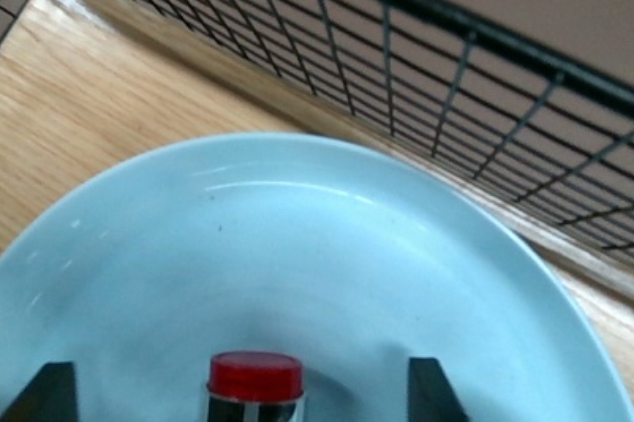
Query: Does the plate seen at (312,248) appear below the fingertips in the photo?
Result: no
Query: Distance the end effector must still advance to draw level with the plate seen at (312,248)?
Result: 10 mm
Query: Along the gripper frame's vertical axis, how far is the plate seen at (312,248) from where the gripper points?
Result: 33 mm up
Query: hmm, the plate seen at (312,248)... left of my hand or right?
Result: right
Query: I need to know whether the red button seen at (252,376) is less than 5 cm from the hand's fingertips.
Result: yes
